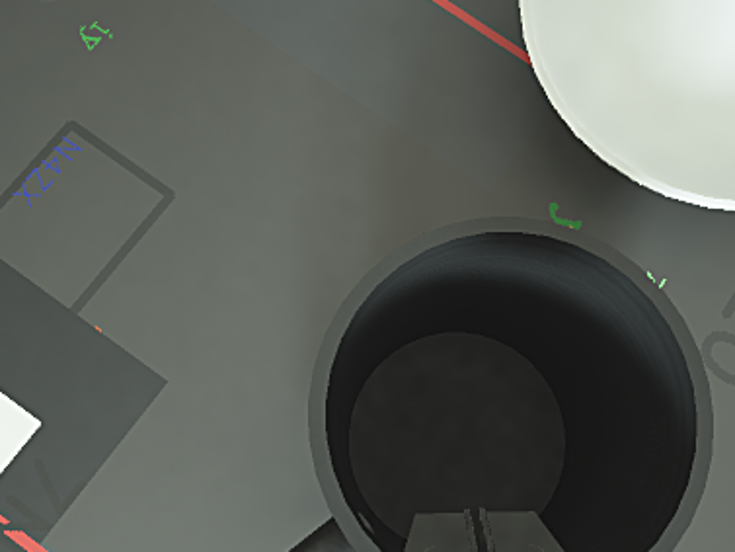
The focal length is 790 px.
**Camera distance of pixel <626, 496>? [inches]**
6.4

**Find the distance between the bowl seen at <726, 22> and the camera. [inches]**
10.7

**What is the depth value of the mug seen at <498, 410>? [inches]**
9.4

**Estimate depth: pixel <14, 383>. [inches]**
9.8

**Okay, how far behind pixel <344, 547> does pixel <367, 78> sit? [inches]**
5.0

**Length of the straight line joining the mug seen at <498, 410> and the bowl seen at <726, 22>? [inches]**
6.2

